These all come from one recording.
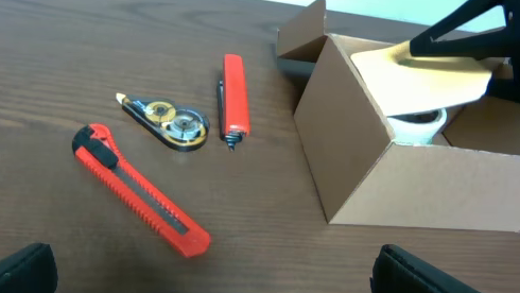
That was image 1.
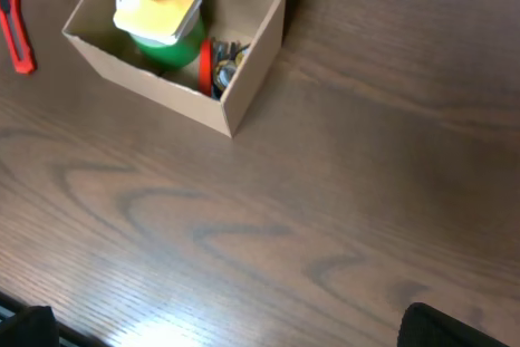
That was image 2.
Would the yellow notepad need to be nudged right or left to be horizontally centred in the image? Right
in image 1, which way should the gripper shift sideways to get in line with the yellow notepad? Right
